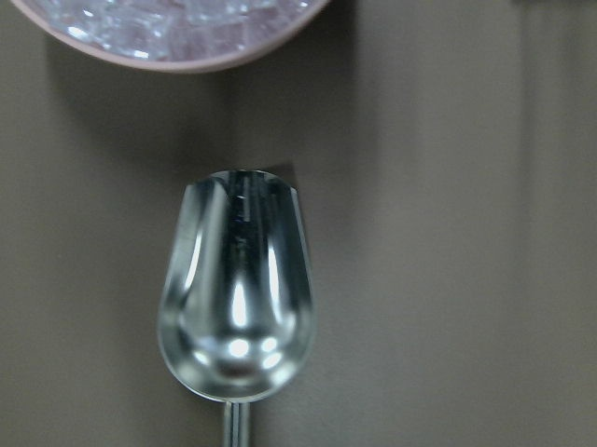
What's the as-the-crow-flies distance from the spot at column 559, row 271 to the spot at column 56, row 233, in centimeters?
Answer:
Roughly 35.9 centimeters.
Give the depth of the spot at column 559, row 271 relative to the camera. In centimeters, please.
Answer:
Roughly 31.5 centimeters.
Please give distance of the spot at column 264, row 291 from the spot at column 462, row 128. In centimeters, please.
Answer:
Roughly 17.8 centimeters.
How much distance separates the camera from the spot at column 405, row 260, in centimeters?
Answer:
Roughly 31.0 centimeters.
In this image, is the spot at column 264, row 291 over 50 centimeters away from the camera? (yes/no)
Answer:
No.
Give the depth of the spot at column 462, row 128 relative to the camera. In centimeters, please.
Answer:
Roughly 30.3 centimeters.
